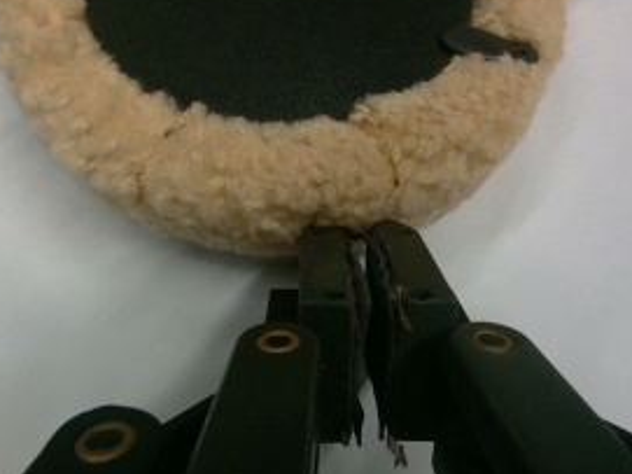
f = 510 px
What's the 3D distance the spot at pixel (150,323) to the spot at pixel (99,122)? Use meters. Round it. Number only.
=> 0.04
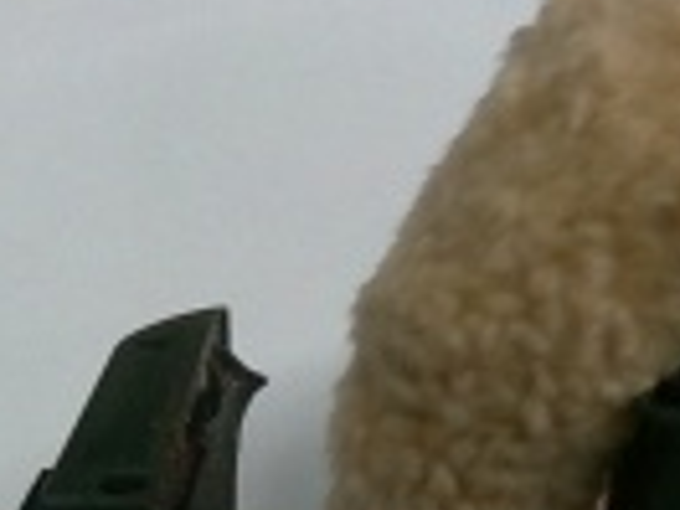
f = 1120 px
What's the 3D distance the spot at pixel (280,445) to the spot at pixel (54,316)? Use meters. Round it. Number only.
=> 0.05
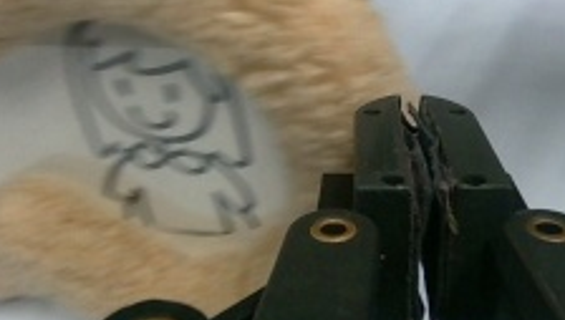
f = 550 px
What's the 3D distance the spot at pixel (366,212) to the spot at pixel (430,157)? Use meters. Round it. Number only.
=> 0.02
